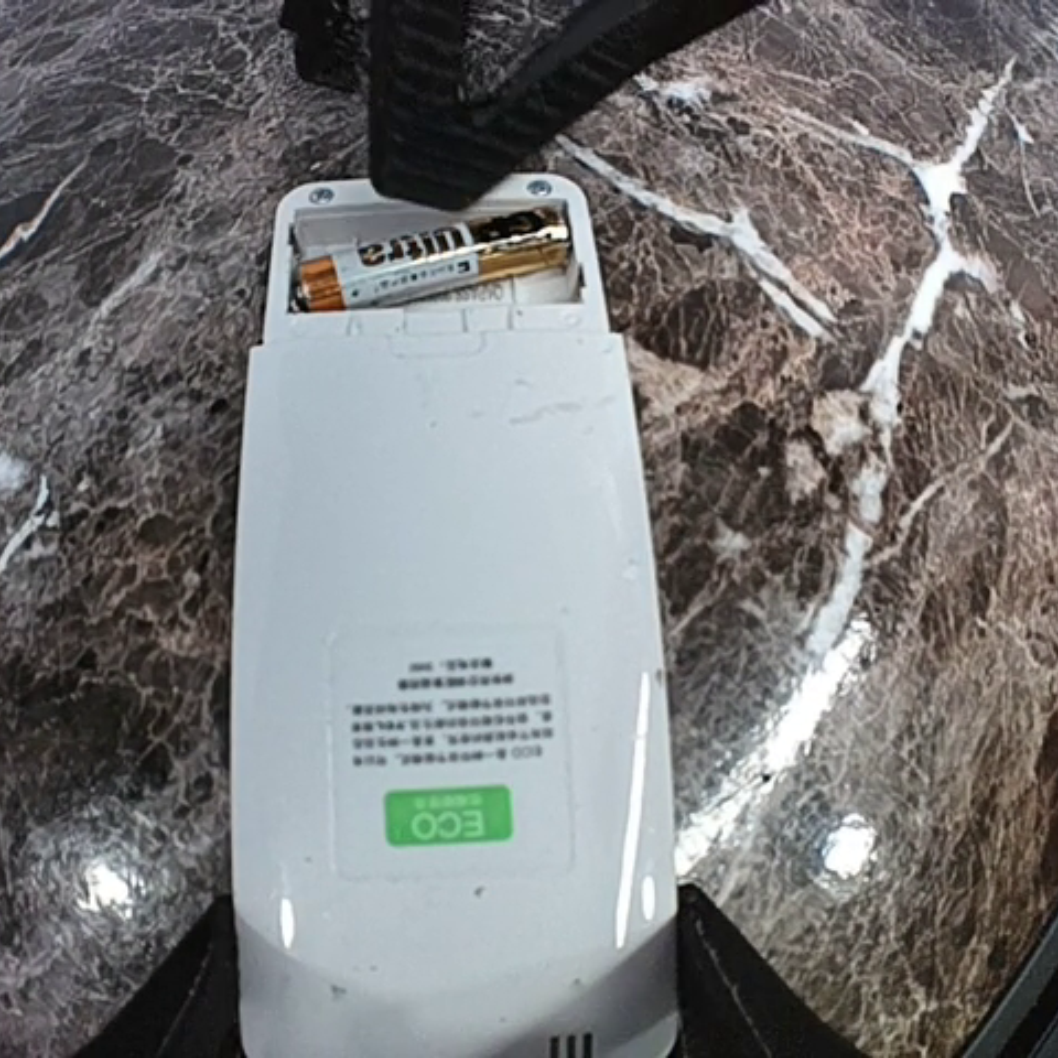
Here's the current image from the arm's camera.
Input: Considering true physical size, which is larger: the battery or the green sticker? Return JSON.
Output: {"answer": "battery"}
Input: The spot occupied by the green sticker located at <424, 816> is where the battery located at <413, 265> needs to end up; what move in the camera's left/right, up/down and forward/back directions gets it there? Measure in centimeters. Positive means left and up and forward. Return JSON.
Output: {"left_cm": -0.2, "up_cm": -7.5, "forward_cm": -2.8}
